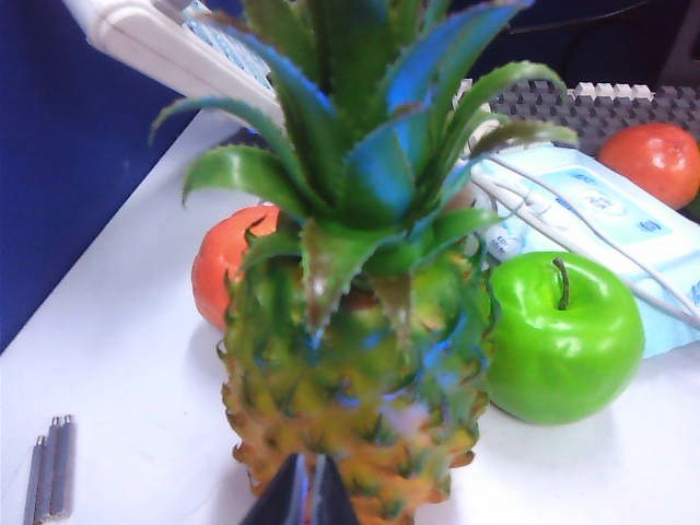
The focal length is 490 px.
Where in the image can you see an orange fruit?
(225, 269)

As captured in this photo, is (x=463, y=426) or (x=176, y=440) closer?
(x=463, y=426)

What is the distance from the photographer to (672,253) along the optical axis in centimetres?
30.1

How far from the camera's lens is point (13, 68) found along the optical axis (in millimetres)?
269

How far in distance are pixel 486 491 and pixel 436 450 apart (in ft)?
0.277

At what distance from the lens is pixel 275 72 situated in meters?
0.100

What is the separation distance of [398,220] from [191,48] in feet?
0.736

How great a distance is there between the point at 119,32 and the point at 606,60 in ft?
1.613

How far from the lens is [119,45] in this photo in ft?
0.829

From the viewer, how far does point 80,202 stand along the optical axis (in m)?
0.343

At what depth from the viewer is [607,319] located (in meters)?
0.219

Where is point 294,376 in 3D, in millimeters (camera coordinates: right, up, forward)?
(-17, -31, 134)

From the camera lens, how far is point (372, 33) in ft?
0.322

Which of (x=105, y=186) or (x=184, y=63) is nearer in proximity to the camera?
(x=184, y=63)

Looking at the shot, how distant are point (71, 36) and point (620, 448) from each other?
396 mm

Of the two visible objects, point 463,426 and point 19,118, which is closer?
point 463,426

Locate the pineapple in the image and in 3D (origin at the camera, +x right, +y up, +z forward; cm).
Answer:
(354,360), at (-0.1, -2.5, 13.0)

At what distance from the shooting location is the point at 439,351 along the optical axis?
0.450ft

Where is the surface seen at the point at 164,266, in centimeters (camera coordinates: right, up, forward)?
(-13.3, -0.2, 34.1)
